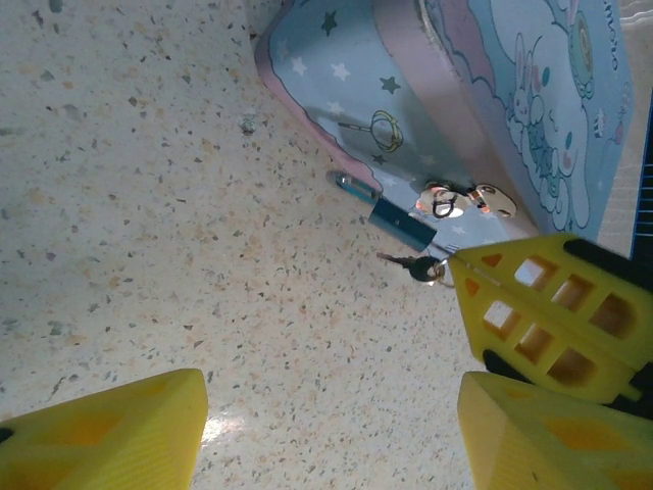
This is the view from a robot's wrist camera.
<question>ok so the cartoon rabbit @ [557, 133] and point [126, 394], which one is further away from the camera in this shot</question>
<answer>cartoon rabbit @ [557, 133]</answer>
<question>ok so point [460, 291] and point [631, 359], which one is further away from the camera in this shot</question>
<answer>point [460, 291]</answer>
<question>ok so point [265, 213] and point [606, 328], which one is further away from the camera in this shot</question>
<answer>point [265, 213]</answer>
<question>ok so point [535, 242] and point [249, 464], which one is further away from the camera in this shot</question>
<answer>point [249, 464]</answer>
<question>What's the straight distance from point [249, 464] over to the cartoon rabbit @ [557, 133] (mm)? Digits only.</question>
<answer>182</answer>
